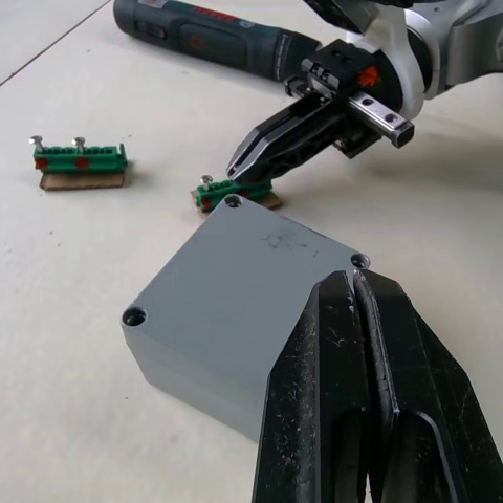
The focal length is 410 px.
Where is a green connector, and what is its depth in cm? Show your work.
Pixel: (78, 159)
Endpoints: (79, 138), (79, 173)
Apparent size = 173 − 138 = 35 px
Actual size ≈ 2.0 cm
Distance from the camera = focal length × actual size ÷ apparent size = 410 × 2.0 ÷ 35 = 23.4 cm
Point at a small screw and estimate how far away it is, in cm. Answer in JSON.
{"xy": [36, 140], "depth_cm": 22.7}
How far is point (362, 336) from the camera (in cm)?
6.9
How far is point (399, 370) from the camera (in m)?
0.062
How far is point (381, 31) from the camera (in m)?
0.226
